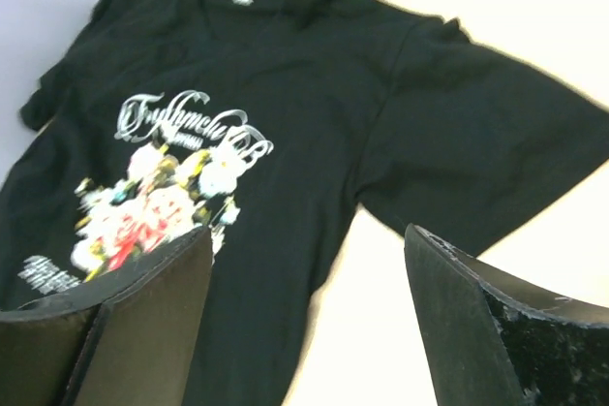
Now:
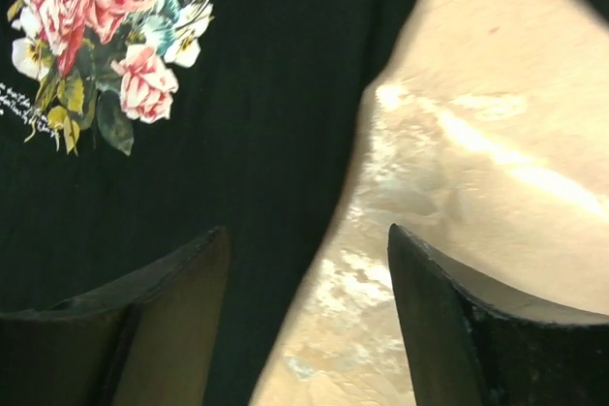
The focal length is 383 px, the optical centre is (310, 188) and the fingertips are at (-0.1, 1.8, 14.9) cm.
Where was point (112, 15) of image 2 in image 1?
[158, 234]
